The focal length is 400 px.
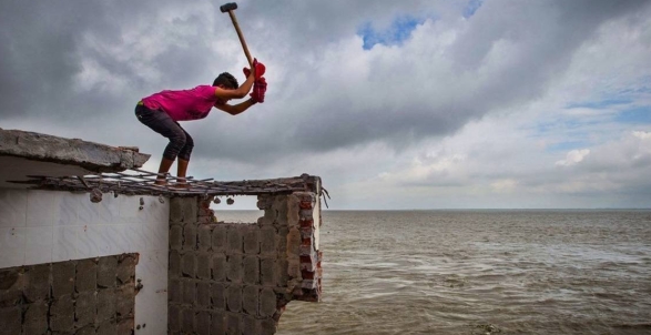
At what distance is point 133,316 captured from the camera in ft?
19.5

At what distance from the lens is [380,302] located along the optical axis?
1150cm

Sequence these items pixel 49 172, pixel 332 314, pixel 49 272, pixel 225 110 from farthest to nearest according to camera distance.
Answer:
pixel 332 314, pixel 225 110, pixel 49 272, pixel 49 172

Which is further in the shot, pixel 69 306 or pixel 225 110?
pixel 225 110

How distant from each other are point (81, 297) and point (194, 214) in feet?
6.31

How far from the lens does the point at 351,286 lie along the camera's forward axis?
44.8 feet

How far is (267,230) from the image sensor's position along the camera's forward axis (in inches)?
236

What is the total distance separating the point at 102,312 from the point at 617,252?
27.5 m

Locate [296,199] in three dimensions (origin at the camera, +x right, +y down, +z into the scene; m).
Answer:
(-0.41, 0.45, 5.73)

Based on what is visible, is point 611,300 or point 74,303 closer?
point 74,303

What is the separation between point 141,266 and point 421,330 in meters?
6.23

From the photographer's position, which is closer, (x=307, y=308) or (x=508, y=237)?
(x=307, y=308)

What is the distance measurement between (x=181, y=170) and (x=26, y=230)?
2010mm

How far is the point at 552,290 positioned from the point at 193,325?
1199 cm

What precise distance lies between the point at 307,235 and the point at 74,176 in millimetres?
2924

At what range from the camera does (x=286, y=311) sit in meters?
10.9

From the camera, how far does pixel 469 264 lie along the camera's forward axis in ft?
62.3

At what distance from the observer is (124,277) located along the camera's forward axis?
5.86 m

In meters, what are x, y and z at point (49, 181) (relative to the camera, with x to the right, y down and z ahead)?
(-2.92, 0.15, 4.24)

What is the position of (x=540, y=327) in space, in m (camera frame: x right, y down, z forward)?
(5.09, 3.80, 9.44)

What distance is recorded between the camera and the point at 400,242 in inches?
1248

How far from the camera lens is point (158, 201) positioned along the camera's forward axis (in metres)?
6.53

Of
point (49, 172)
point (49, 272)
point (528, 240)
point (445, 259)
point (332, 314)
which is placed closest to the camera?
point (49, 172)
